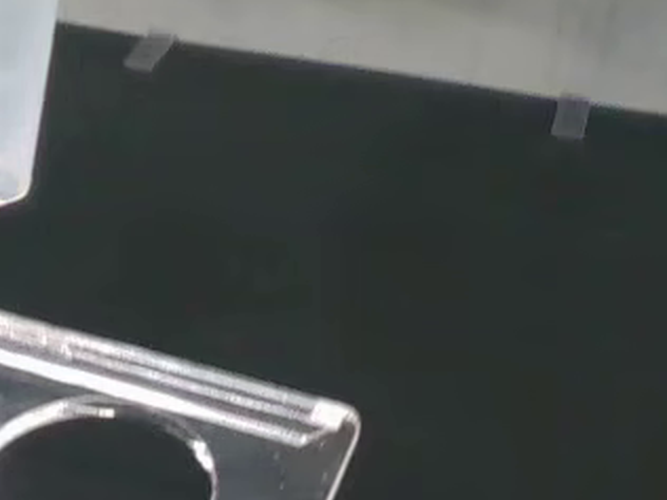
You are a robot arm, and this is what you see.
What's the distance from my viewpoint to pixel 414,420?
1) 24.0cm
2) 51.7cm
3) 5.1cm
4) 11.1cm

2) 51.7cm

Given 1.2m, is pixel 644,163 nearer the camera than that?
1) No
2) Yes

2) Yes

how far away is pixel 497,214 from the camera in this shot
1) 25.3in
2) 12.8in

1) 25.3in

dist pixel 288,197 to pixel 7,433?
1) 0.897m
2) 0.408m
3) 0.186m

2) 0.408m

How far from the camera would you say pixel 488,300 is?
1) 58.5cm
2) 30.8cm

1) 58.5cm

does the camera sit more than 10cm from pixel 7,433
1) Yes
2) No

1) Yes

